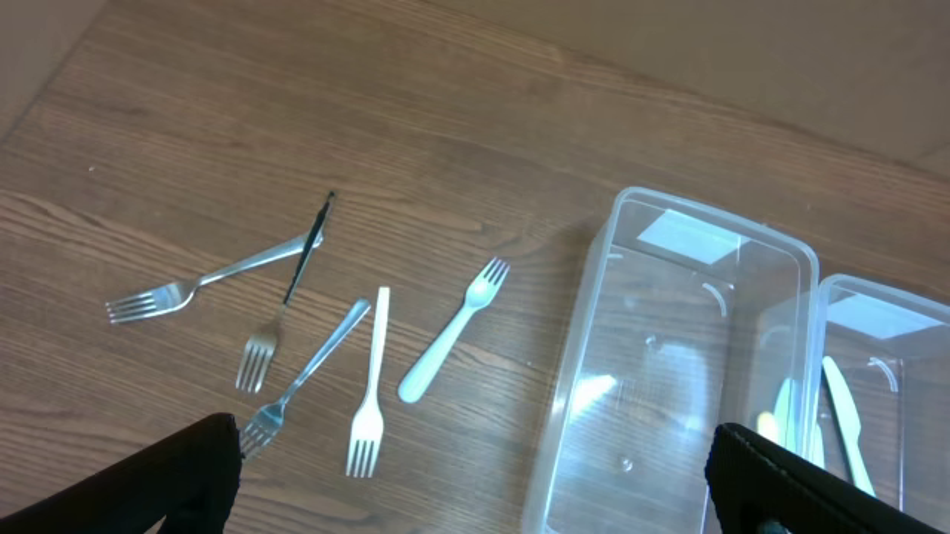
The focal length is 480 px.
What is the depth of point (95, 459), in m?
0.392
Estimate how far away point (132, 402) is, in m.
0.408
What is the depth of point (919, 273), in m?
0.539
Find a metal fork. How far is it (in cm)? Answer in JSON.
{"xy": [264, 338], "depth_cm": 43.4}
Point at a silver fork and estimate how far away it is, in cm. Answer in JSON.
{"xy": [159, 301], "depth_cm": 43.4}
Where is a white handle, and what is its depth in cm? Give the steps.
Position in the image: (417, 380)
Opposite edges: (404, 401), (466, 307)
Size in the image = √((466 - 404)² + (401 - 307)²) = 113 px
Actual size ≈ 10.3 cm
Distance from the camera = focal length × actual size / size in the image = 480 × 10.3 / 113 = 43.8 cm
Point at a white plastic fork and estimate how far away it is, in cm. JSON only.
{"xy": [367, 420], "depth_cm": 42.4}
